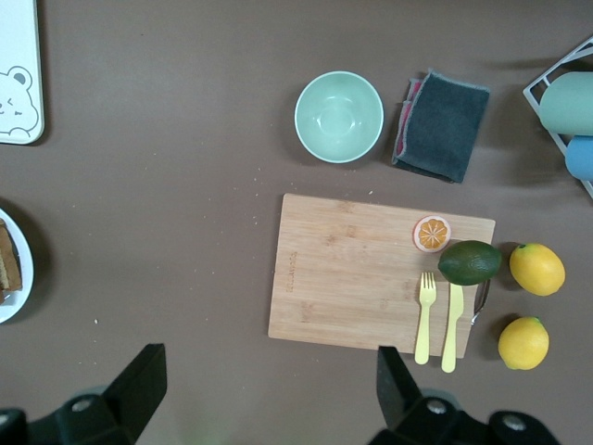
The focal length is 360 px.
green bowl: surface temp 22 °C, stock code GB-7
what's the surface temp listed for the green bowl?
22 °C
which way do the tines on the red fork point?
The fork is pale yellow, not red, and its tines point toward the top of the photo.
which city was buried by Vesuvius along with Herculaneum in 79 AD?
Pompeii
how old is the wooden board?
Can't tell the board's age from a photo.
Tell me how much more distant point (451, 395) is than point (558, 90).
~6.5 in
distance camera the cutting board near (371, 273)
~22.3 in
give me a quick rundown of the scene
A grey-brown tabletop seen from above, with a wooden board holding a pale yellow fork and knife, a citrus slice and a dark green fruit, plus two lemons to its right. A light green bowl and a folded dark cloth sit above the board, with teal and blue cylindrical items in a white rack at the right edge. On the left are part of a white plate with bread-like food and a white item with a bear drawing, and black gripper parts show at the bottom.
